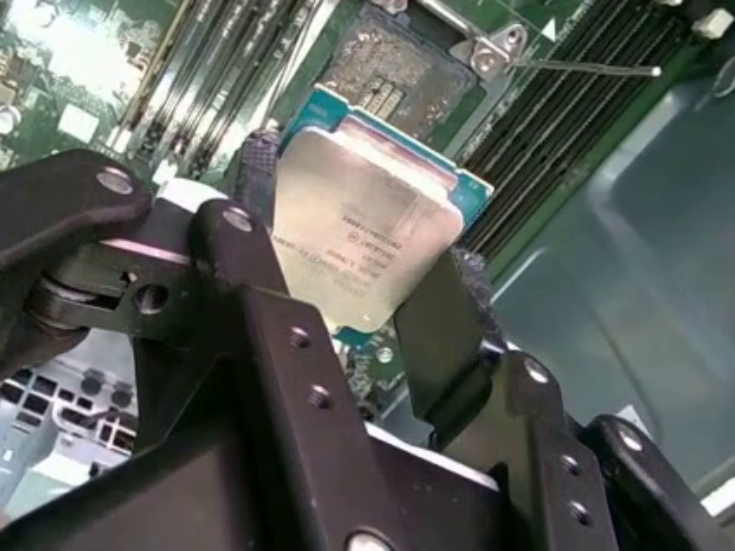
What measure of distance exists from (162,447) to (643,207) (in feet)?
0.752

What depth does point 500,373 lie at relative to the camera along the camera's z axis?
4.85 inches

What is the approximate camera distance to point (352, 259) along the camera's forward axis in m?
0.152

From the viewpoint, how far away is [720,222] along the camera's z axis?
22.7 cm

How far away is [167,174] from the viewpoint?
0.254m

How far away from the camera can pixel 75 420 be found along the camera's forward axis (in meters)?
0.324

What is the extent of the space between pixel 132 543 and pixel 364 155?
9.6 cm

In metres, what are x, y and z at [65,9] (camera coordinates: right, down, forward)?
(-0.108, -0.095, 0.236)

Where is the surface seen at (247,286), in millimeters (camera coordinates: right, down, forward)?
(-16, 2, 91)

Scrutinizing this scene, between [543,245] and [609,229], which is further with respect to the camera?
[543,245]

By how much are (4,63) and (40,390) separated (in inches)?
6.36

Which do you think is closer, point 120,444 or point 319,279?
point 319,279

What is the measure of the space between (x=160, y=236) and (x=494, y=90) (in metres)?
0.190

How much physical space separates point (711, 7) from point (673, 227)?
7.5 cm

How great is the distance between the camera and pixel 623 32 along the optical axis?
0.256 m

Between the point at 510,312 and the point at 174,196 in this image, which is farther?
the point at 510,312

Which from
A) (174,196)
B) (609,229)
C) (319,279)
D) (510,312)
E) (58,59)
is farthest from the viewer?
(510,312)

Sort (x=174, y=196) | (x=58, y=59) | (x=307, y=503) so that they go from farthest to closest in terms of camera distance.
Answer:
(x=58, y=59) → (x=174, y=196) → (x=307, y=503)

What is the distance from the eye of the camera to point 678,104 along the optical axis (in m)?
0.271

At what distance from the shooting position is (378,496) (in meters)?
0.070

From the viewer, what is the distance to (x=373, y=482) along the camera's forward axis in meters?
0.071

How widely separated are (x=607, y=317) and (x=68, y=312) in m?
0.198

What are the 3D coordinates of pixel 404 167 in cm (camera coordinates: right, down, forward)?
(0.7, -2.2, 14.3)
